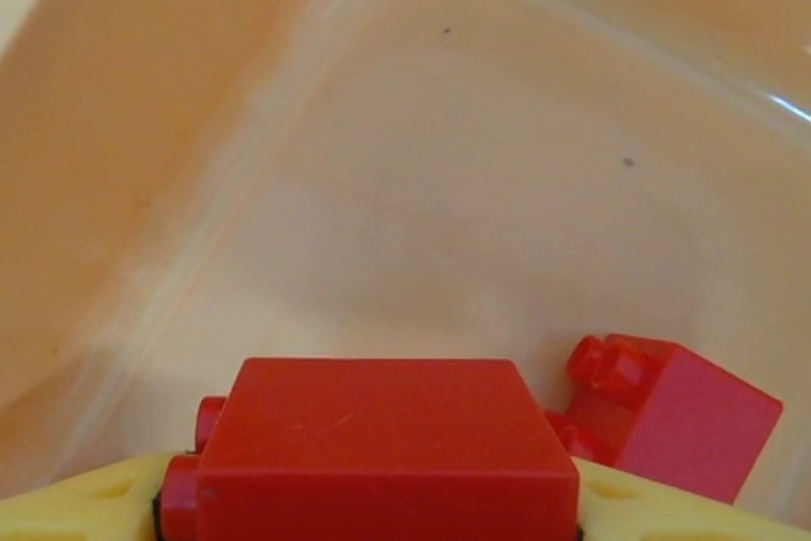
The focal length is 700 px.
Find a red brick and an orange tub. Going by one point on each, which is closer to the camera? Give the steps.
Red brick: pixel (377, 451), depth ~ 7.1 cm
Orange tub: pixel (536, 71), depth ~ 14.4 cm
Comparison: 7.1 < 14.4
Answer: red brick
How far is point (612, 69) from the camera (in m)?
0.142
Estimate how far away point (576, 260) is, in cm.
14.0
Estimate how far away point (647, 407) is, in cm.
10.7
